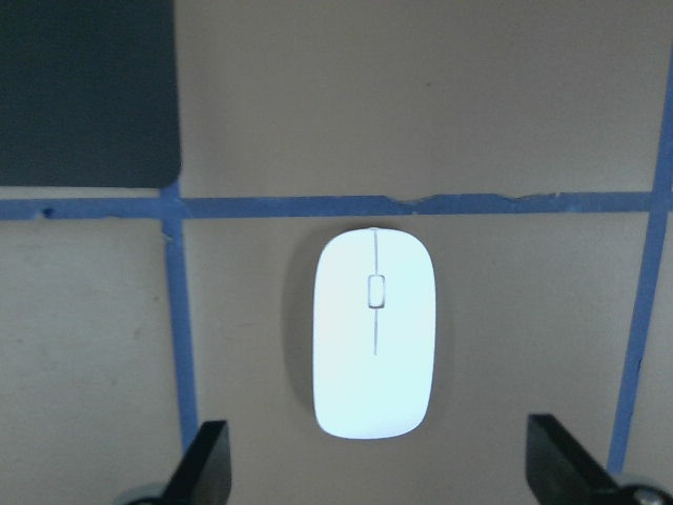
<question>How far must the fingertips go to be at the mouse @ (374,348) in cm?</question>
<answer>6.9 cm</answer>
